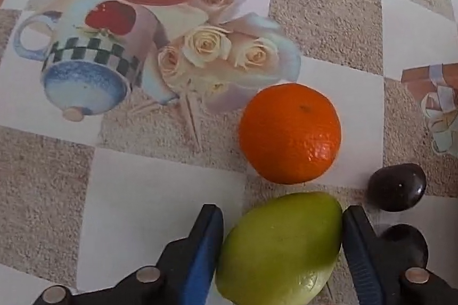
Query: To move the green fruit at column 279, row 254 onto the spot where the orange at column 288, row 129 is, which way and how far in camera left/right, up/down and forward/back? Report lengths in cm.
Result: right 0.3 centimetres, up 4.0 centimetres, forward 1.4 centimetres
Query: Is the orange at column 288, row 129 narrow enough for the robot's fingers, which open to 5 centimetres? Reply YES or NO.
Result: YES
